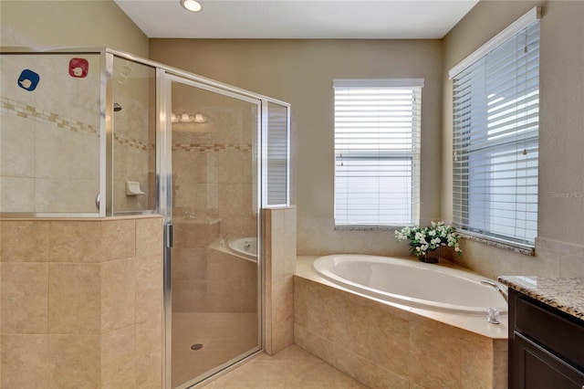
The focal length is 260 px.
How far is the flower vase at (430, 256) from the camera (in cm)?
231.8
